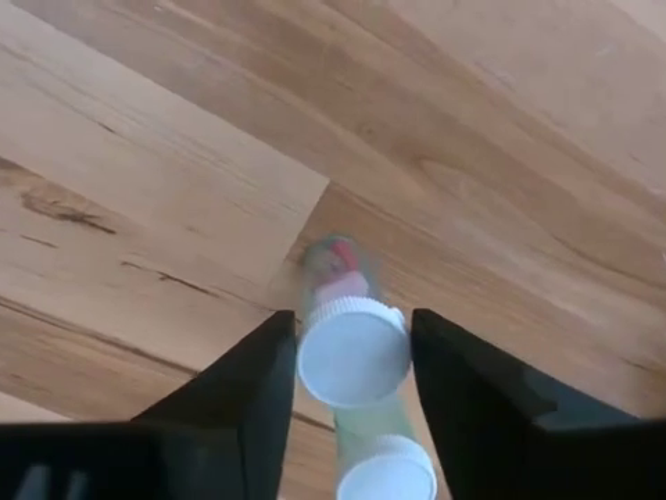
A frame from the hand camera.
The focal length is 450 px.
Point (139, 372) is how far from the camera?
6.8 in

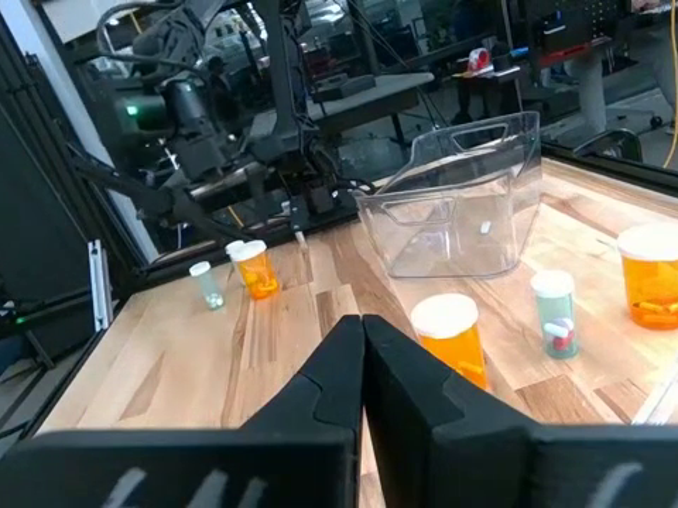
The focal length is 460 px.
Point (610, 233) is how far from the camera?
18.7 in

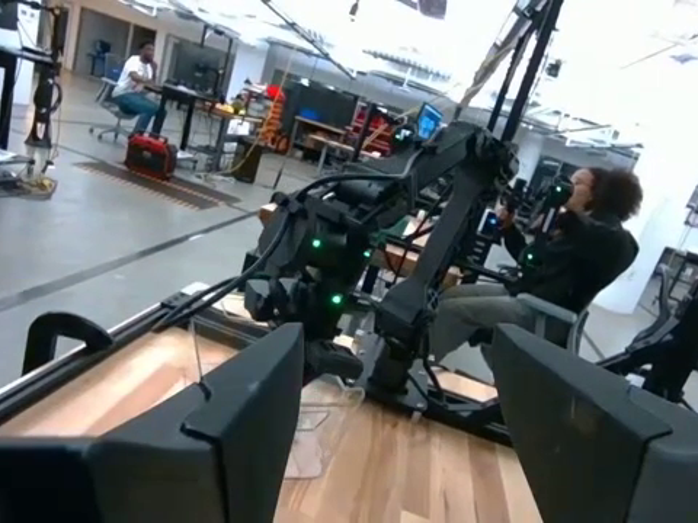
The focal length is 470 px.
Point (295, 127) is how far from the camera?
202.6 in

